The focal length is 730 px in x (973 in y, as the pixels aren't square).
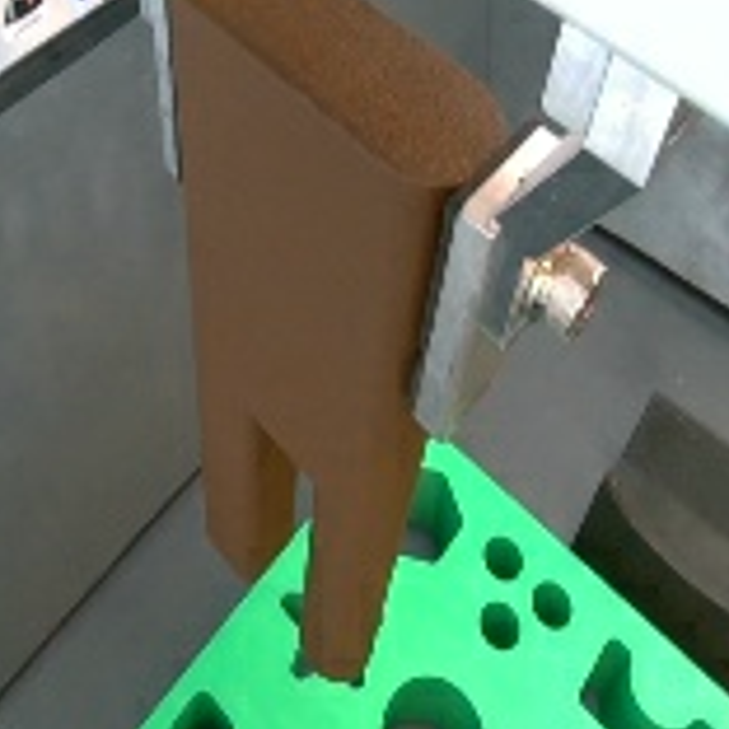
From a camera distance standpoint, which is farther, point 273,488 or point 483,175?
point 273,488

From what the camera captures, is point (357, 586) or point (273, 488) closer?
point (357, 586)

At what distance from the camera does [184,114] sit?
14.7cm

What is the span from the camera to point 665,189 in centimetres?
61.3

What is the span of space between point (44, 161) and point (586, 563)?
380 millimetres

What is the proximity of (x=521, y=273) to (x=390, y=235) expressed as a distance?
2.2 centimetres

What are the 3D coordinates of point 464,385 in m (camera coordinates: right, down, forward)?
(0.017, 0.003, 0.130)

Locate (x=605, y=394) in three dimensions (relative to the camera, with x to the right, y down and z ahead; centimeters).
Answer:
(17.3, 1.7, 55.5)

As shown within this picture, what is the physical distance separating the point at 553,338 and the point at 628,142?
495 mm

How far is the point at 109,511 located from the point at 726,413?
434 millimetres

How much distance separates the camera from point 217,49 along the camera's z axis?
5.18 inches

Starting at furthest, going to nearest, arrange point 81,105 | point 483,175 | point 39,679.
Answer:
point 81,105 > point 39,679 > point 483,175

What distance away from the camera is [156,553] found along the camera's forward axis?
458mm

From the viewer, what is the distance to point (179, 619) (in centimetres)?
43.8

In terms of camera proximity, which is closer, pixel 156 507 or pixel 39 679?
pixel 39 679

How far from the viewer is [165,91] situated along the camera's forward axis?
0.485 feet

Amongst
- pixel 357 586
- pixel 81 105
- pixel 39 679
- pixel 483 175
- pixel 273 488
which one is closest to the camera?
pixel 483 175

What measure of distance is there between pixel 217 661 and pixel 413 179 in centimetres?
30.9

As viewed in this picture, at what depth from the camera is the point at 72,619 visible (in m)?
0.430

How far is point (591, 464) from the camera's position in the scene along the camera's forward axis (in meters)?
0.523

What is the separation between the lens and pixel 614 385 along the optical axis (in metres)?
0.560

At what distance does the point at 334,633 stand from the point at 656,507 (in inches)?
14.05

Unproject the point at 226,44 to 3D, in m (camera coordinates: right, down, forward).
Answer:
(-0.025, -0.043, 0.129)
